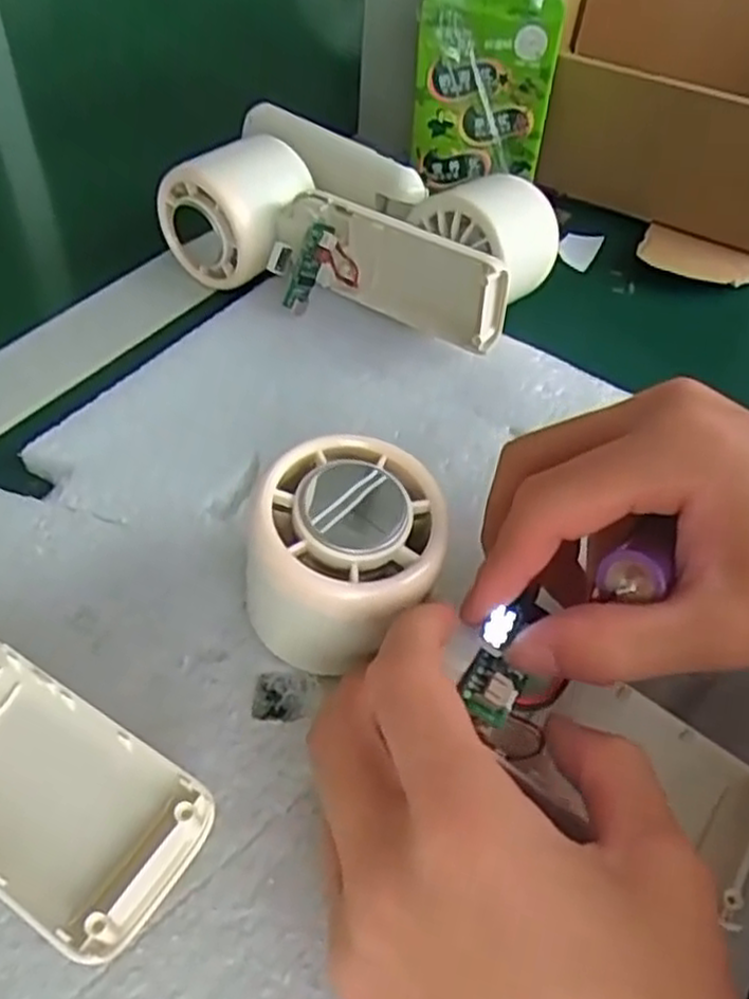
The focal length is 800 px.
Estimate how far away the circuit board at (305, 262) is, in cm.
35.0
